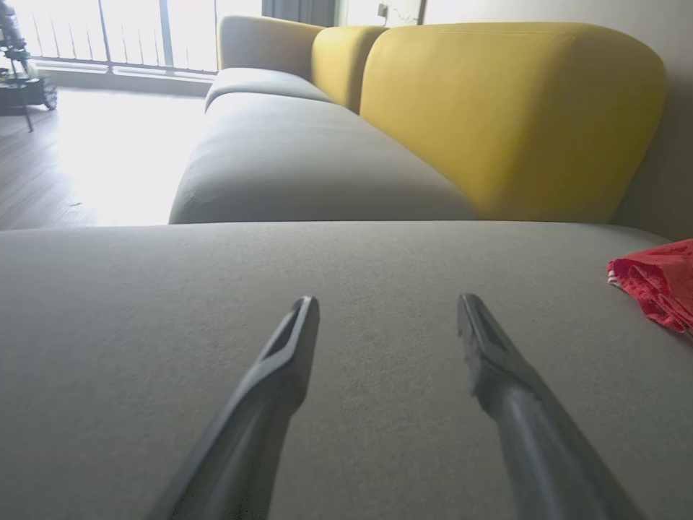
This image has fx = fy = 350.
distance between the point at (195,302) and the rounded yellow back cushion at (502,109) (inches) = 26
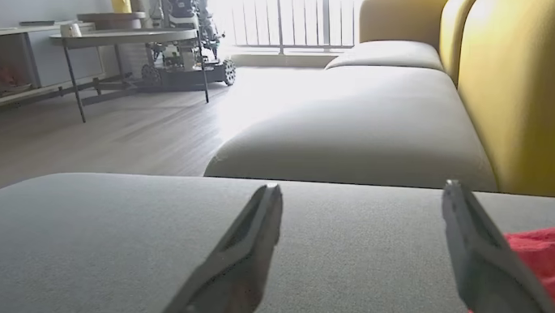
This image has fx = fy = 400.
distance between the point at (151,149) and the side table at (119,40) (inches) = 33
